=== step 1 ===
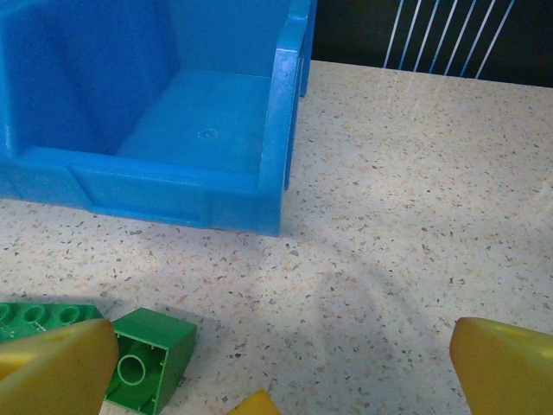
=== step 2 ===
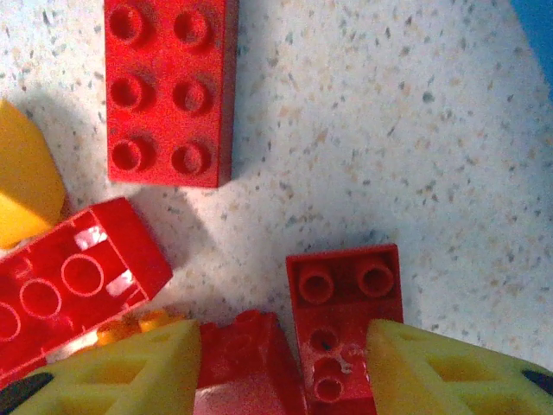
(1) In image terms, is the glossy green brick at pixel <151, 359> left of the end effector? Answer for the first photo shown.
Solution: Yes
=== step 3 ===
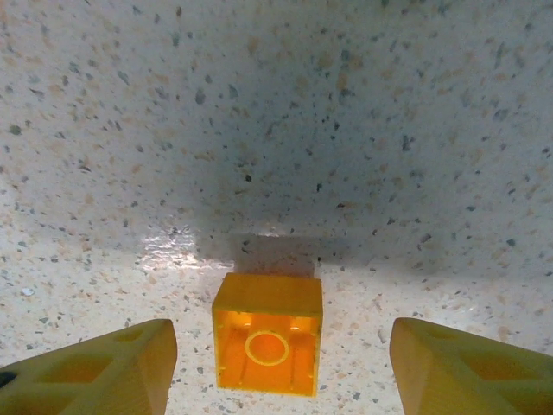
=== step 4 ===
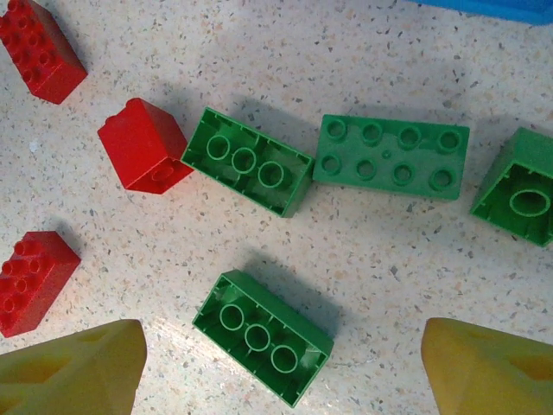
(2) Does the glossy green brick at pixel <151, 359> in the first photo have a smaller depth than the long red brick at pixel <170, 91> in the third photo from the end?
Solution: No
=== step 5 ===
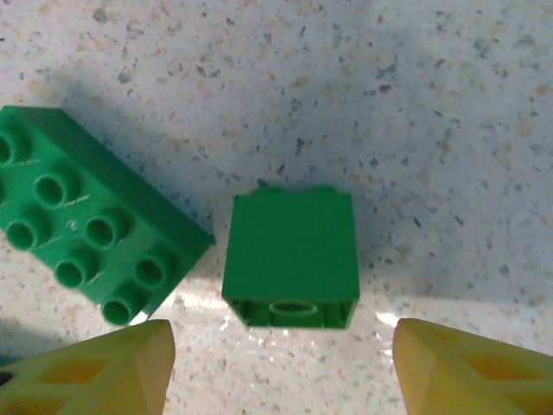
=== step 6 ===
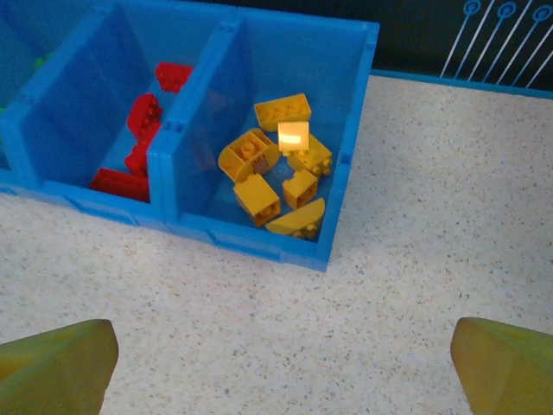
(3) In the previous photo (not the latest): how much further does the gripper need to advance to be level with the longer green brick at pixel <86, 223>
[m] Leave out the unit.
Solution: 0.009
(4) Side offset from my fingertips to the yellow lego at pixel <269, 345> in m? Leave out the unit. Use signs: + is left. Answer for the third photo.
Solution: +0.004
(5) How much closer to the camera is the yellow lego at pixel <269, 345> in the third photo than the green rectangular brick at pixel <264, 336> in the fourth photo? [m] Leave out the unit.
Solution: 0.064
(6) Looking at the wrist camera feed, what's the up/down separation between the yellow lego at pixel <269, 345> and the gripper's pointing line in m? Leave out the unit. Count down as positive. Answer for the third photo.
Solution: +0.011
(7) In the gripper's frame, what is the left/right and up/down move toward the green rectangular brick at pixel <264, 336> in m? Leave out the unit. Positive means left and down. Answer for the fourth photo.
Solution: [+0.009, +0.059]
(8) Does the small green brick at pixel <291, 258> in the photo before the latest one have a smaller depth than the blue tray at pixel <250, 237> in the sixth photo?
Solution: Yes
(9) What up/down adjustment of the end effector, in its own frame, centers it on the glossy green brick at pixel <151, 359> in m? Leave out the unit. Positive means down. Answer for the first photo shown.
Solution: +0.048
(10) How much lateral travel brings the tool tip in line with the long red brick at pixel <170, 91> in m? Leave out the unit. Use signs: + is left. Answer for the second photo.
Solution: +0.028
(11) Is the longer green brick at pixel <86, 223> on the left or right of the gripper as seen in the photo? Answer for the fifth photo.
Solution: left
